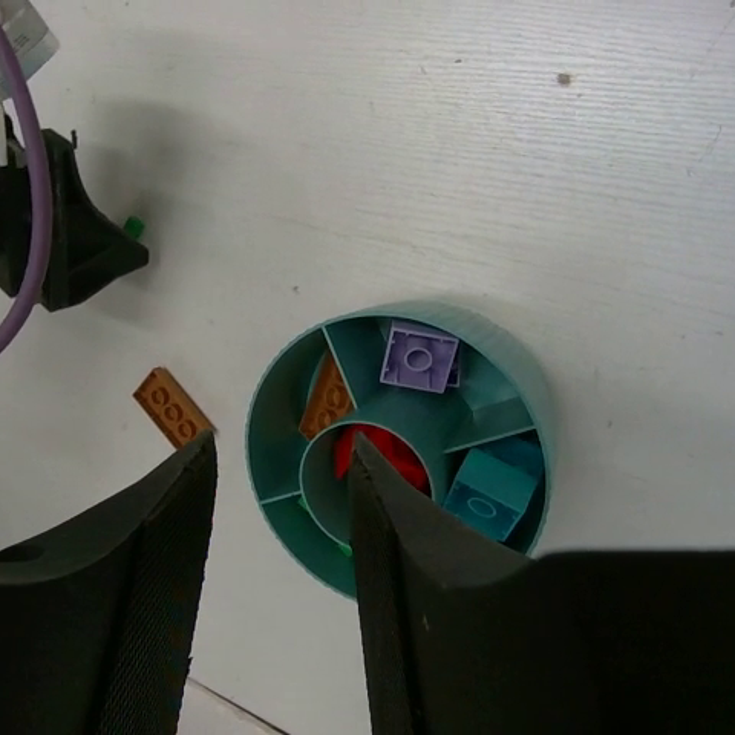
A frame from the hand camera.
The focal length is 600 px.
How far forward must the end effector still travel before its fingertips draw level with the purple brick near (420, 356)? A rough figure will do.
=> 11 centimetres
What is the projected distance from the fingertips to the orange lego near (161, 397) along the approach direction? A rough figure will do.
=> 18 centimetres
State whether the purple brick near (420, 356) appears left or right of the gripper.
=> right
